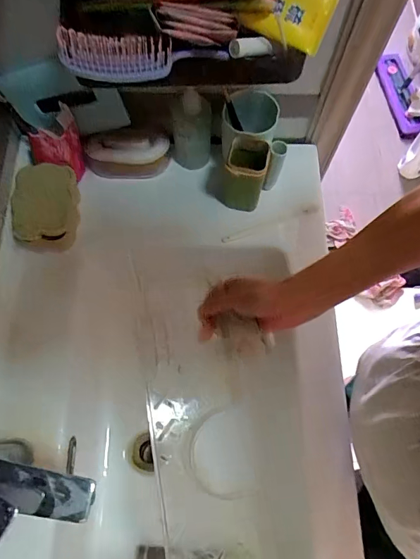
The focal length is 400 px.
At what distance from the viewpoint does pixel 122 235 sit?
0.637 meters

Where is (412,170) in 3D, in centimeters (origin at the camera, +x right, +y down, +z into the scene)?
(71.3, -38.6, 140.1)

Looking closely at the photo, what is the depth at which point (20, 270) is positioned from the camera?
59.7 centimetres

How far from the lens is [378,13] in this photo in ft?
1.541

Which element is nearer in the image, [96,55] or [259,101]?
[96,55]

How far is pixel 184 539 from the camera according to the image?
582mm

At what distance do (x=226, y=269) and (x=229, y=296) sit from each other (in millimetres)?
146

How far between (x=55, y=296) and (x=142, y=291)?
0.137m

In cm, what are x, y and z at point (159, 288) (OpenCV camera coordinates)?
(-8.0, 1.4, 63.1)

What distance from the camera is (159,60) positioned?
0.390 meters

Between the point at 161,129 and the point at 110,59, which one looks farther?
the point at 161,129

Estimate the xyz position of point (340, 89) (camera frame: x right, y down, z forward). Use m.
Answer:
(0.188, -0.273, 0.572)

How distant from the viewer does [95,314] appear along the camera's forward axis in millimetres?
647

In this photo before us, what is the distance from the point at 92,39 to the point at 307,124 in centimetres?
36.7

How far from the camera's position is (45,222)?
1.854ft

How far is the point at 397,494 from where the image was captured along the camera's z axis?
0.398 m

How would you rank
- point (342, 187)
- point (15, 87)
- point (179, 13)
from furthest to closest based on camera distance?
point (342, 187) → point (15, 87) → point (179, 13)

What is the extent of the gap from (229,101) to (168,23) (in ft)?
0.644

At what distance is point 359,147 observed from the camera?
1.589 meters

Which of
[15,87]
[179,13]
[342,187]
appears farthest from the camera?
[342,187]

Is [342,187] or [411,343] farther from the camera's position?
[342,187]

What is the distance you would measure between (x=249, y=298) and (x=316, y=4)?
30.7cm

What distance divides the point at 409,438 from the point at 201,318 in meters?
0.257
